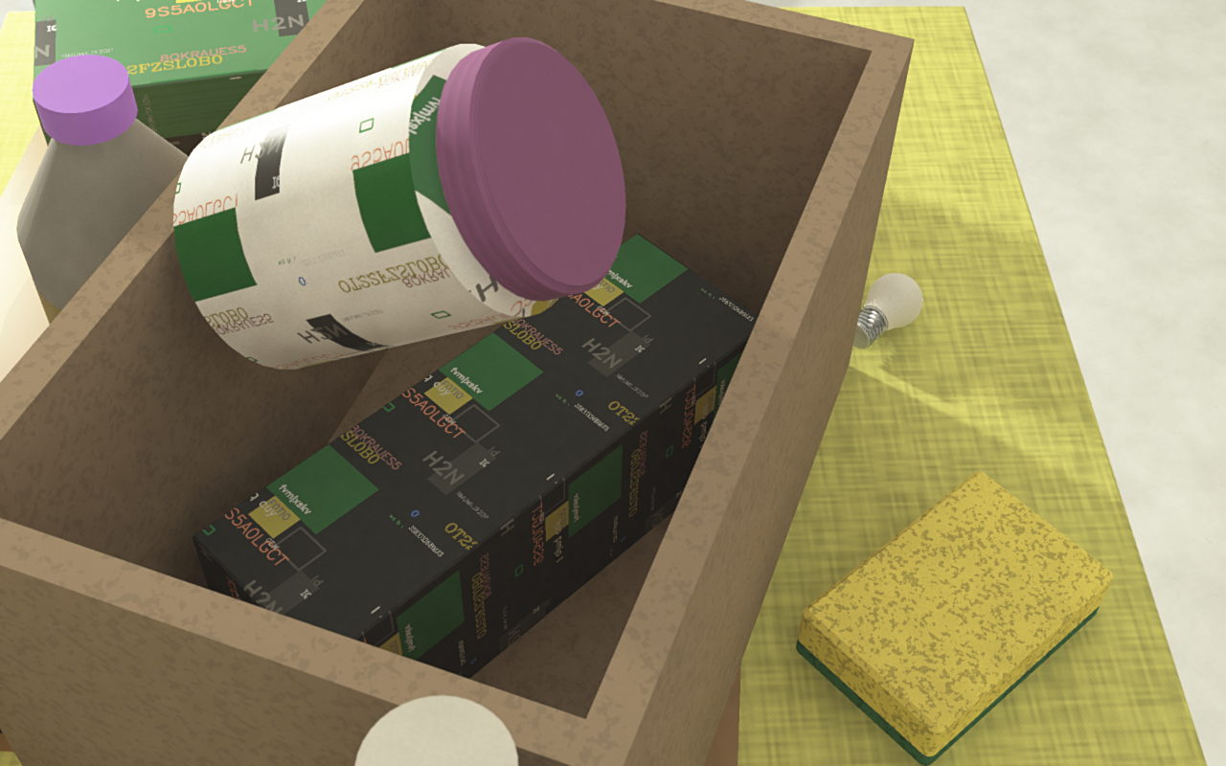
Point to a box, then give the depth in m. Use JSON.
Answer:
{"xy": [496, 473], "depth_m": 0.517}

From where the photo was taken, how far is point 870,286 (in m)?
0.691

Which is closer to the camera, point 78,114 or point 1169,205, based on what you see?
point 78,114

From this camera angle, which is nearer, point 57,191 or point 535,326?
point 57,191

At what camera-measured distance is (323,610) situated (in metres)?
0.480

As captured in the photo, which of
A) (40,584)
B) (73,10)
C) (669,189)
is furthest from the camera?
(73,10)

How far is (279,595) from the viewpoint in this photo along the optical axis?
48.3cm

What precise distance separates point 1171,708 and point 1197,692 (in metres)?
0.861

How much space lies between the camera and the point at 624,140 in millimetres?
595

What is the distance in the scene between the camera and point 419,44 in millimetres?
596

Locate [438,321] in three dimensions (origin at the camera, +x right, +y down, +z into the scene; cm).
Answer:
(-5.0, -1.8, 43.1)

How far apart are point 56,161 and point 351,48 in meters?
0.109

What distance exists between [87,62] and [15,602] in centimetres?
18.9

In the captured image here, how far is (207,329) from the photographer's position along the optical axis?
497mm

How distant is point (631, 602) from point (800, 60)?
0.209 m

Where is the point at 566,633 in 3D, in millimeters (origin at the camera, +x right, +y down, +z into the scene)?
(-17, 93, 563)

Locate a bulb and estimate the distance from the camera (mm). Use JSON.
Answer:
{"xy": [888, 307], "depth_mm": 655}

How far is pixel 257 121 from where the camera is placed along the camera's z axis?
453 millimetres

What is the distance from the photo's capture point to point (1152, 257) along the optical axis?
1703 millimetres
